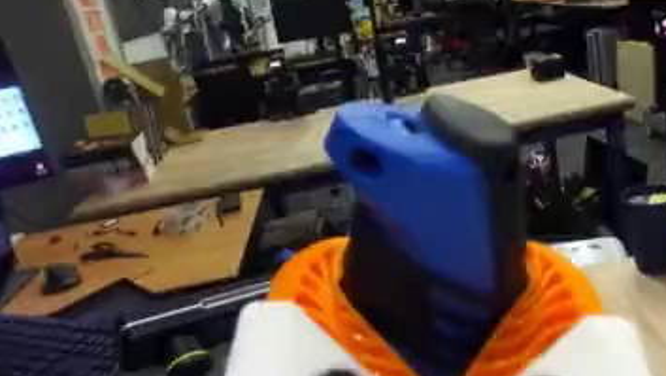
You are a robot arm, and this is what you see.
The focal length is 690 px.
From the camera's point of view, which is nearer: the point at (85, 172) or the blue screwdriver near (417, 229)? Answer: The blue screwdriver near (417, 229)
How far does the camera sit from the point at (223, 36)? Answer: Roughly 504 cm
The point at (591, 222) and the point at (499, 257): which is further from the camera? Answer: The point at (591, 222)
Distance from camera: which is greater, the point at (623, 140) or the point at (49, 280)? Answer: The point at (623, 140)
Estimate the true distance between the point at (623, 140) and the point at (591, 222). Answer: Roughly 44 cm
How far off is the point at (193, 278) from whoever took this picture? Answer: Roughly 147 cm
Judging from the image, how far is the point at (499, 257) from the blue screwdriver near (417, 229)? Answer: Roughly 2 cm
